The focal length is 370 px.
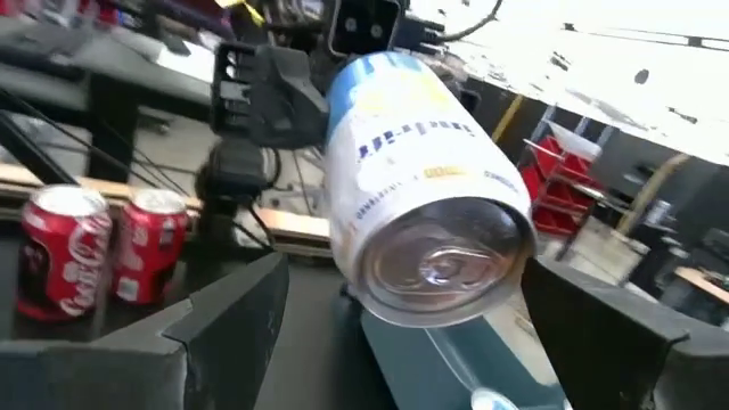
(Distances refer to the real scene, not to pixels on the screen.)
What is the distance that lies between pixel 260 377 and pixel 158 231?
351 millimetres

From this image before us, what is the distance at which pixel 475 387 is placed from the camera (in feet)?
1.678

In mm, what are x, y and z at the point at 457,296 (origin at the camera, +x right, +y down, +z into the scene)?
(32, 33, 134)

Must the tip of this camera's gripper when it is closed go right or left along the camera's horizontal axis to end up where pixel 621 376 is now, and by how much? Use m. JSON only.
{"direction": "right", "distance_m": 0.037}

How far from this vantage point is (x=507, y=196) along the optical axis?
0.364 feet

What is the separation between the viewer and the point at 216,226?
0.558 metres

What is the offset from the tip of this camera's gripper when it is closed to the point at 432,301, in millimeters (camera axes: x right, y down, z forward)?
(12, 16, 24)

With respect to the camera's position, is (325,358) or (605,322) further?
(325,358)

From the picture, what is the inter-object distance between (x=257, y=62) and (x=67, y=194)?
264 mm

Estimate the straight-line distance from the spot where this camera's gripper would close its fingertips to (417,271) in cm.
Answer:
1.7

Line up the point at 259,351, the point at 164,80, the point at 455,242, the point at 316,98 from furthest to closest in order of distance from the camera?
1. the point at 164,80
2. the point at 316,98
3. the point at 455,242
4. the point at 259,351

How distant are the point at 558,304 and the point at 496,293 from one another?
47mm

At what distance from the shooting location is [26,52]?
73.6cm

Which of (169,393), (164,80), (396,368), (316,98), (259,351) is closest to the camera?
(169,393)

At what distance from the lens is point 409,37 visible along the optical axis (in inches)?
9.92

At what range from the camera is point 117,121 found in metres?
0.751

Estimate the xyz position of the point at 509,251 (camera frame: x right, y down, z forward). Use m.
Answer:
(0.047, 0.015, 0.124)

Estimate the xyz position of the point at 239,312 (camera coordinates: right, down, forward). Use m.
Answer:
(-0.027, 0.022, 0.076)

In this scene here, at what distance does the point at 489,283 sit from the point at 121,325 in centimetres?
40.5

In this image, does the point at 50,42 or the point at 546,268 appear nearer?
the point at 546,268

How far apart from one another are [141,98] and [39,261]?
1.745 feet

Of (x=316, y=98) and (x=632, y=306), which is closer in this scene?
(x=632, y=306)

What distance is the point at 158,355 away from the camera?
5.3cm

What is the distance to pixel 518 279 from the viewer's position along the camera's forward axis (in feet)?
0.426

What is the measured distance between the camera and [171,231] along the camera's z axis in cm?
39.0

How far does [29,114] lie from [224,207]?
0.450m

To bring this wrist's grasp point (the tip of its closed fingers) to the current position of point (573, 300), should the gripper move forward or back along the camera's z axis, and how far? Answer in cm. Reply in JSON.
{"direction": "back", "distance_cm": 2.7}
